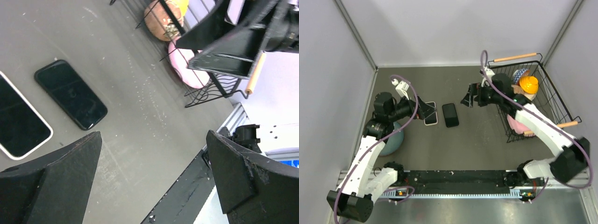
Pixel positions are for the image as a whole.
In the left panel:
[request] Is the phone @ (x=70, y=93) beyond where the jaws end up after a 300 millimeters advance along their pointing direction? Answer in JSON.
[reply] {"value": false}
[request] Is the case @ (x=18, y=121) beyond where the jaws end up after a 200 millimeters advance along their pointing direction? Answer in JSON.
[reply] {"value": false}
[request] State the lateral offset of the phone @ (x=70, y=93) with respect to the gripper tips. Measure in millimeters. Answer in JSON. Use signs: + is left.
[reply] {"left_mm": 171}
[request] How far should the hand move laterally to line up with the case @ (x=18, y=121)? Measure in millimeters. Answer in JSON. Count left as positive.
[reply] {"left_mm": 228}
